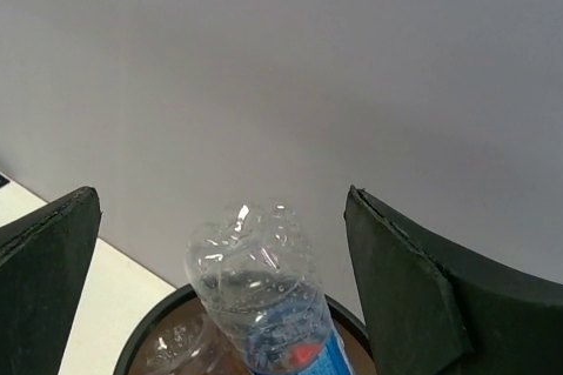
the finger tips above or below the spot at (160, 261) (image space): above
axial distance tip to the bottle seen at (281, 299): 1.0 cm
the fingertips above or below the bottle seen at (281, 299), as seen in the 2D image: above
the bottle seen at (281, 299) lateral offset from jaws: 2.8 cm right
